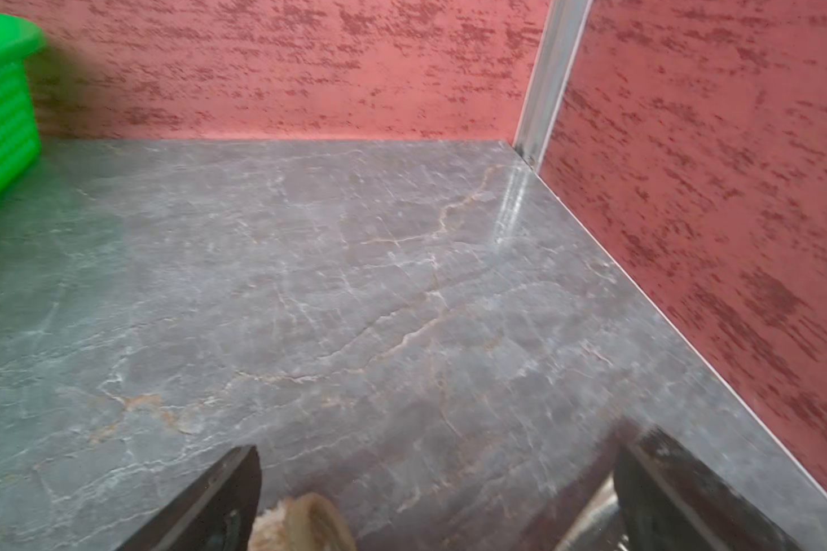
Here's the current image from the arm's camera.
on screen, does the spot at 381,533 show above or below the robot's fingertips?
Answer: In the image, the spot at 381,533 is below the robot's fingertips.
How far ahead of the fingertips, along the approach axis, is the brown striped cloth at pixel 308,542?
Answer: The forward distance from the fingertips along the gripper's pointing direction to the brown striped cloth at pixel 308,542 is 1.2 centimeters.
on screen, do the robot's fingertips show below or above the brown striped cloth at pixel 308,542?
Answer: The robot's fingertips appear above the brown striped cloth at pixel 308,542 in the photo.
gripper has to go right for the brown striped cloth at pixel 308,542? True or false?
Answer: false
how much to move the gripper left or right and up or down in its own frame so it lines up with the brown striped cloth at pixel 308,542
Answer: In the tool frame, pointing the fingers straight at the brown striped cloth at pixel 308,542 calls for a shift of 4.3 centimeters left and 5.2 centimeters down.
